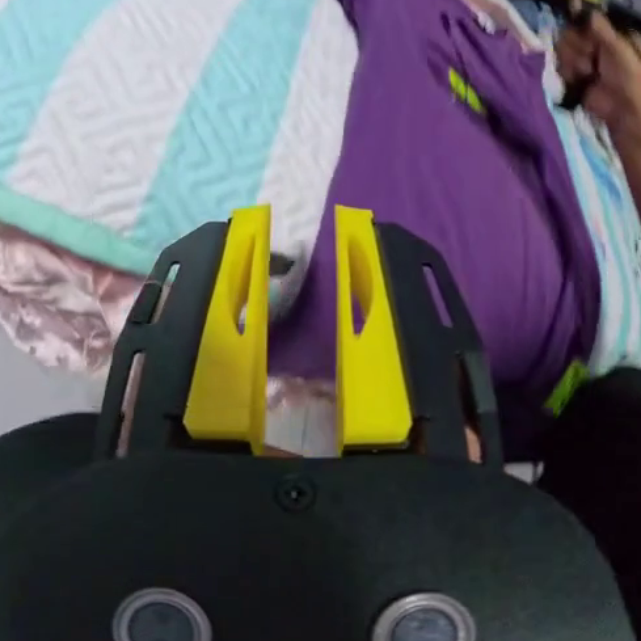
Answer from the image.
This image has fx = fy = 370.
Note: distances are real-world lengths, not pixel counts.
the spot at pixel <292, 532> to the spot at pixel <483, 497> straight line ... 3.0 cm
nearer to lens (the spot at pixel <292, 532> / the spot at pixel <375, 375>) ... the spot at pixel <292, 532>
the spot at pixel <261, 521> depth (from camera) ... 5.4 cm
